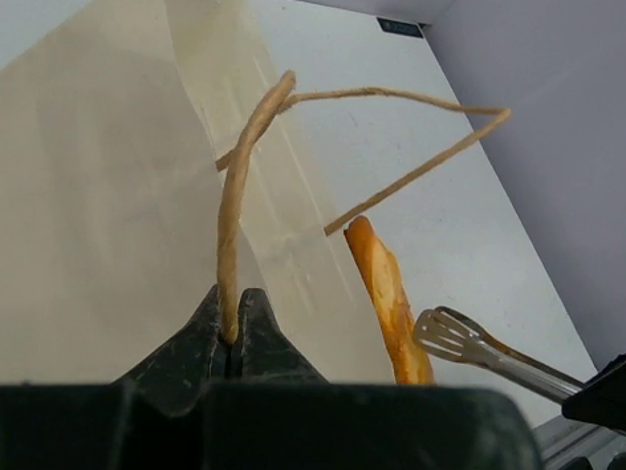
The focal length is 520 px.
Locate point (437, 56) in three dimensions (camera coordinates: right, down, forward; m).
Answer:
(0.237, -0.344, 1.034)

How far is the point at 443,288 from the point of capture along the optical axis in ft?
2.350

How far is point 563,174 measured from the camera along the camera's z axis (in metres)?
0.879

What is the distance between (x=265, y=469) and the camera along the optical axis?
0.031 metres

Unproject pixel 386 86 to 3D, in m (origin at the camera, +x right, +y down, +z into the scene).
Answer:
(0.117, -0.237, 0.853)

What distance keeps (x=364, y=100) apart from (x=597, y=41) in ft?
1.176

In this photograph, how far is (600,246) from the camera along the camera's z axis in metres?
0.849

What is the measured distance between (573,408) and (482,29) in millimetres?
708

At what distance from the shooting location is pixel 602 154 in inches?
32.83

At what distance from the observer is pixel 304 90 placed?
2.423 ft

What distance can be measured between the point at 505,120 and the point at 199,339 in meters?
0.914

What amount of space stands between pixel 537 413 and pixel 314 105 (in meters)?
0.511

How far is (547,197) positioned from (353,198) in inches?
15.29

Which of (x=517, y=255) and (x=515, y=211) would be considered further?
(x=515, y=211)

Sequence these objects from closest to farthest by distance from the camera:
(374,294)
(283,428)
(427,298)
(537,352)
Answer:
(283,428), (374,294), (427,298), (537,352)

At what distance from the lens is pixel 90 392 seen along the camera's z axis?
0.113ft

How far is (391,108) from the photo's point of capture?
83.7 centimetres

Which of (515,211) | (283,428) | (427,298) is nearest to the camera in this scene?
(283,428)

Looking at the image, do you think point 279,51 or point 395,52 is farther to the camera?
point 395,52

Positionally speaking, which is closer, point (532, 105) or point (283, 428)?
point (283, 428)

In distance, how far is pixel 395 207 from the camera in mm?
737

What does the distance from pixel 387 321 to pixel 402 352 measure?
3.6cm

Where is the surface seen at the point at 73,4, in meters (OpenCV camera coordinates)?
(-0.280, -0.270, 0.583)
